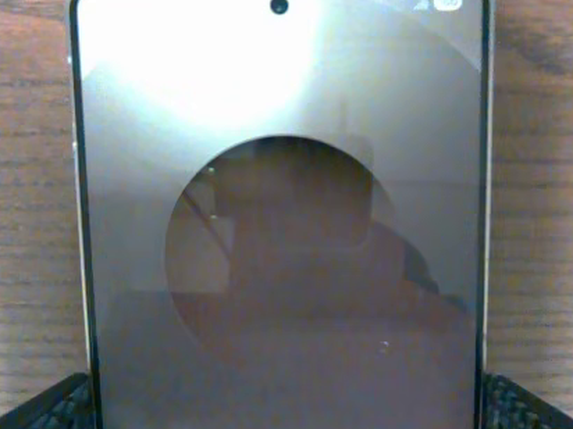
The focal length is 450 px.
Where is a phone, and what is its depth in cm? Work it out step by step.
Pixel: (283, 107)
Endpoints: (81, 241), (487, 241)
Apparent size = 487 - 81 = 406 px
Physical size: about 7.7 cm
Depth = focal length * physical size / apparent size = 450 * 7.7 / 406 = 8.5 cm
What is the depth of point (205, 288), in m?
0.086
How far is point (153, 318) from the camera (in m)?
0.086
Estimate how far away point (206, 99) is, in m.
0.080
